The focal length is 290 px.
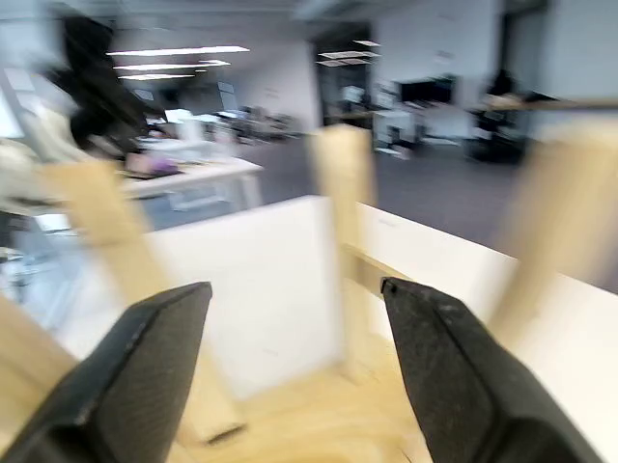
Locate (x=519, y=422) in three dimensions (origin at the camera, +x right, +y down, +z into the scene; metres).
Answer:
(0.036, 0.029, 0.049)

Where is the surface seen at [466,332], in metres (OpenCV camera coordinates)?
(0.034, 0.017, 0.062)

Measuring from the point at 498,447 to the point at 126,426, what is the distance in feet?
0.23

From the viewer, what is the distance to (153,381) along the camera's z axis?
6.5cm

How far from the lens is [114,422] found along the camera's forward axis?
5.4 cm

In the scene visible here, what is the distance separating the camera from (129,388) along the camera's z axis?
0.191 feet

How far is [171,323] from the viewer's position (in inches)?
2.91

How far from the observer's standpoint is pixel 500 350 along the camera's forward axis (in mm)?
58

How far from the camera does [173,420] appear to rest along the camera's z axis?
0.07 m

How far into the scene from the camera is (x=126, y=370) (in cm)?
5.7

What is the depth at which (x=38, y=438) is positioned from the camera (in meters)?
0.04

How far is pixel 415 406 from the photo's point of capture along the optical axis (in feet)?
0.25

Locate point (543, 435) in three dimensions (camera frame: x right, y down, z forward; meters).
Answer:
(0.038, 0.030, 0.047)
